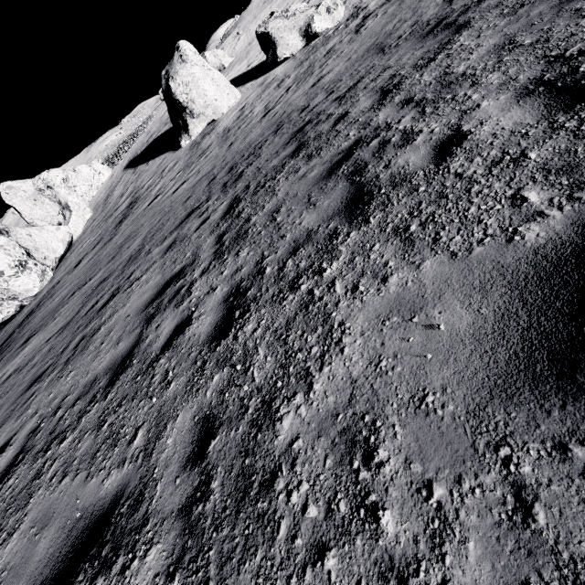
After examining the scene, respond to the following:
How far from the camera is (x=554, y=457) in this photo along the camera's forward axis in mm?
1227

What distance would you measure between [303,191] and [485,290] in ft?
11.9

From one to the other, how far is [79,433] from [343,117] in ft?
24.8

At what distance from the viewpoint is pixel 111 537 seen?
91.9 inches

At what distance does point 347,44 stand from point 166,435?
17.7 metres

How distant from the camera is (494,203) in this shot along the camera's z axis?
2342 mm

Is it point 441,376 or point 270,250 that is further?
point 270,250

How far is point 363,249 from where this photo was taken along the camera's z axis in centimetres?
292

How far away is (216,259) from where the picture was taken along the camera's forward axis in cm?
518

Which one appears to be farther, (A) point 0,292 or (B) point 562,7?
(A) point 0,292

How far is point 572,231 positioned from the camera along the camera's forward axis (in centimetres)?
182

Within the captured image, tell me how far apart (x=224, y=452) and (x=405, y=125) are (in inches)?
190

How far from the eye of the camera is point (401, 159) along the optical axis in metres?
3.72

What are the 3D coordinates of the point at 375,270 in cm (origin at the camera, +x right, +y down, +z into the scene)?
(74, -20, 262)

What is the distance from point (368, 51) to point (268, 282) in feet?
36.7

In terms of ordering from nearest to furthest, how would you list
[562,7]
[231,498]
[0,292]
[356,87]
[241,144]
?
1. [231,498]
2. [562,7]
3. [356,87]
4. [241,144]
5. [0,292]

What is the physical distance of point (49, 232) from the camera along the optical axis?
25391 mm

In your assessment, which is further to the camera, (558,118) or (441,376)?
(558,118)

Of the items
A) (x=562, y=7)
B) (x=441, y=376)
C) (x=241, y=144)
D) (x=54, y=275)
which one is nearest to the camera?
(x=441, y=376)

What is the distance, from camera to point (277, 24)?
20.4 meters

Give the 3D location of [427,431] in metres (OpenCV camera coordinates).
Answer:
(0.72, 0.74, 1.55)

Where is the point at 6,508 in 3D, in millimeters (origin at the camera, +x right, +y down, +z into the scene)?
(-3494, 2644, 3578)

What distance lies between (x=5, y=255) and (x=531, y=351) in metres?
27.8
